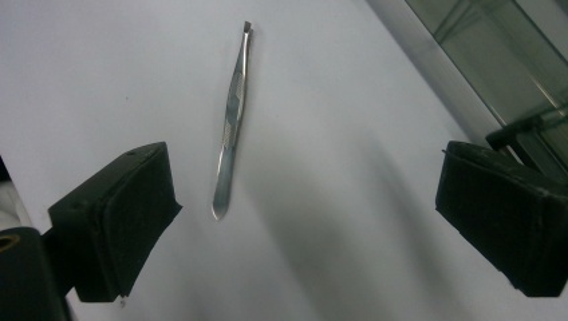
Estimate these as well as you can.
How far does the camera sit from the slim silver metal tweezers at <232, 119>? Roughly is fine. 132 mm
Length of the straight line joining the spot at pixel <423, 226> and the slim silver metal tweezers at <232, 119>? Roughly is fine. 94 mm
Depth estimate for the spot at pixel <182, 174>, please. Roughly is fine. 132 mm
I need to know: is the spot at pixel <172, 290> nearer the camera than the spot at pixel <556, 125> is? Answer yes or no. no
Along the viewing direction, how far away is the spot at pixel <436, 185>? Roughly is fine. 122 mm
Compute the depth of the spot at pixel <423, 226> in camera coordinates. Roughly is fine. 121 mm
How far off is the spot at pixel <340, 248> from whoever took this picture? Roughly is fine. 123 mm
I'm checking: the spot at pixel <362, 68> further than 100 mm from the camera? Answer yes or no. yes
